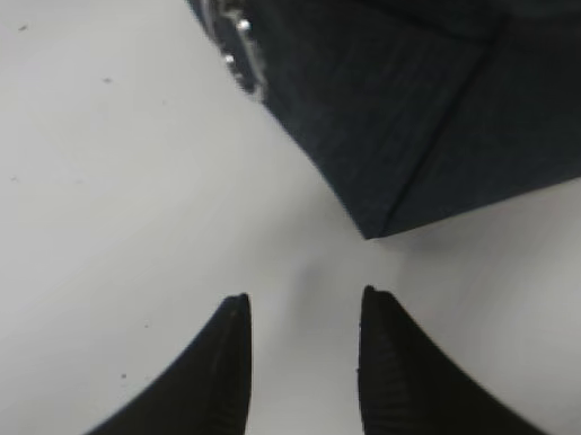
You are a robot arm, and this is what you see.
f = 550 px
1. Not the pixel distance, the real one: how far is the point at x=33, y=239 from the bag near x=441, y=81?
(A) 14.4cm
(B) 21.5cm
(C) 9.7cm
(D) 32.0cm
A
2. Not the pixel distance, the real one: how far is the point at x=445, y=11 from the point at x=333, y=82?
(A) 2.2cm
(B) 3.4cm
B
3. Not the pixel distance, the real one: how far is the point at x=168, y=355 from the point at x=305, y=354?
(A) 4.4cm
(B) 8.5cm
A
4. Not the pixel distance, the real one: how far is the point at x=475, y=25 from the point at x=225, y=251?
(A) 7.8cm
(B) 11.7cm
B
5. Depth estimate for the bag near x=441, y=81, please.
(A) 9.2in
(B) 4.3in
B
